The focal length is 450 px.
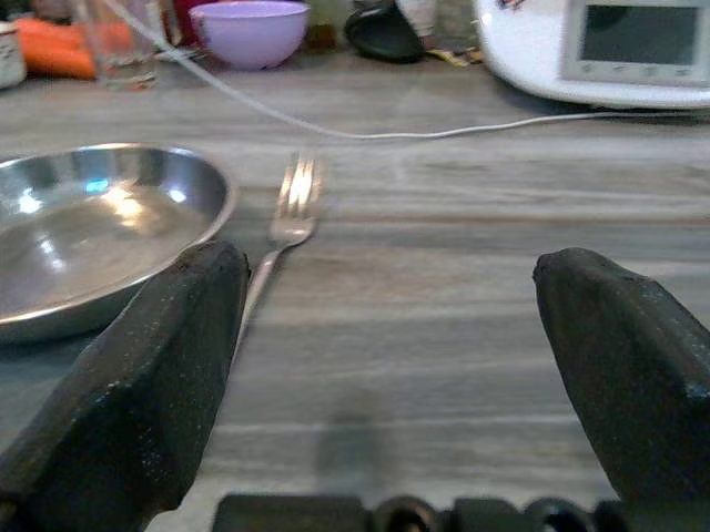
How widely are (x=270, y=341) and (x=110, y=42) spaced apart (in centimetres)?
43.0

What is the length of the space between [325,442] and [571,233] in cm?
17.3

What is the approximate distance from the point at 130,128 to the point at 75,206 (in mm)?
158

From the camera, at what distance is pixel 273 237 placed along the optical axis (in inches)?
8.82

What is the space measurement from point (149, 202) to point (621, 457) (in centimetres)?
23.1

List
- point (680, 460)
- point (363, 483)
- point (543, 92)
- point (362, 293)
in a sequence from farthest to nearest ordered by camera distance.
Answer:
point (543, 92) → point (362, 293) → point (363, 483) → point (680, 460)

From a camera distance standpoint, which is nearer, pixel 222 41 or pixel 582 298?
pixel 582 298

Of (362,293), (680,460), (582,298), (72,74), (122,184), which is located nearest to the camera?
(680,460)

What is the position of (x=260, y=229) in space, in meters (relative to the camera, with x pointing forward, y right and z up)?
(0.230, -0.049, 0.015)

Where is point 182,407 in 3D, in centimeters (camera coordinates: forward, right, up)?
(6.7, -2.6, -2.2)

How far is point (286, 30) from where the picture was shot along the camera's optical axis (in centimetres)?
51.6

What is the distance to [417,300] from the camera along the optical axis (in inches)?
7.43

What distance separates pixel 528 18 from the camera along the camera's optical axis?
1.310ft

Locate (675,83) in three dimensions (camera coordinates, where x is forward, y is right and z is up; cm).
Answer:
(37.2, 26.5, 14.6)

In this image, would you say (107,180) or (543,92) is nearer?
(107,180)

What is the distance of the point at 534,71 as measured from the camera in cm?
39.3

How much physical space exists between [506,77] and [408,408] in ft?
1.171

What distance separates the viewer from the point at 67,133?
0.357m

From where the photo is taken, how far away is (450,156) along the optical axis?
319mm

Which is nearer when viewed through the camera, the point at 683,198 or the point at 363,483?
the point at 363,483

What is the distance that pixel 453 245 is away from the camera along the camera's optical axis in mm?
224

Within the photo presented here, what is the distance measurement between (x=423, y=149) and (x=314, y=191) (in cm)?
10.4

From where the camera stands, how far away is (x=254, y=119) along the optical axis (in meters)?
0.386
